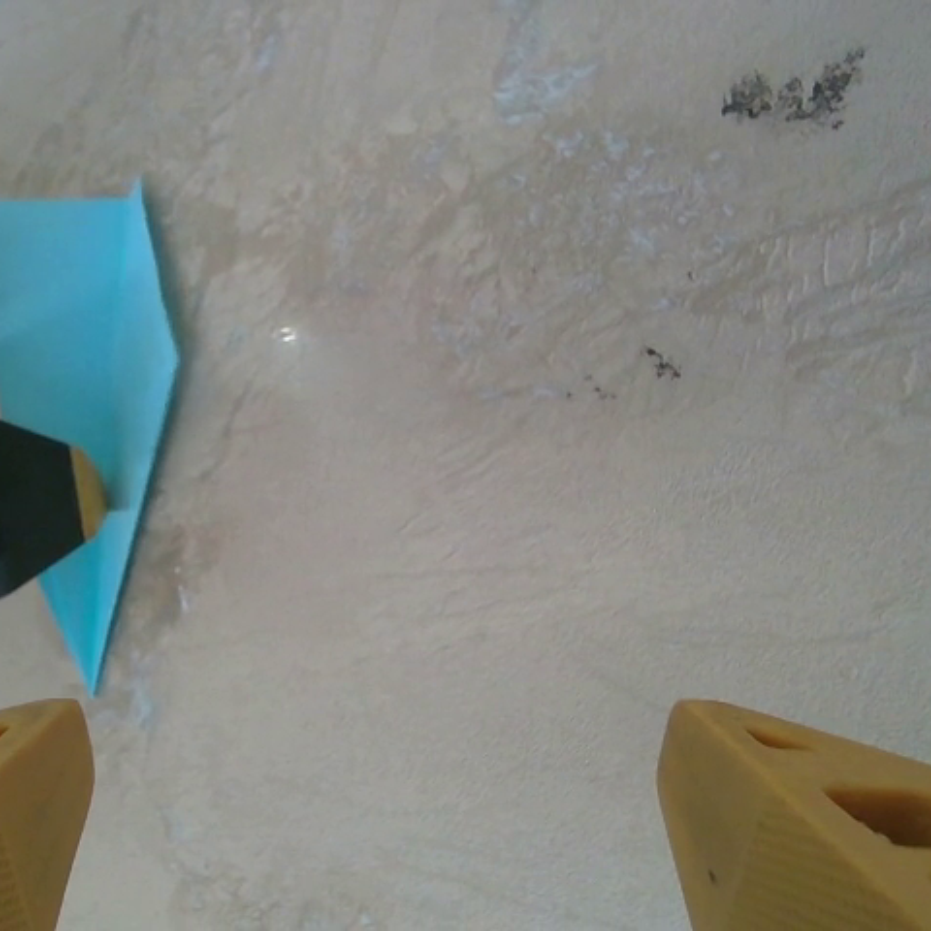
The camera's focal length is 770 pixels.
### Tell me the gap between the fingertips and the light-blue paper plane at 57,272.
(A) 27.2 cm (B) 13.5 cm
(A) 27.2 cm

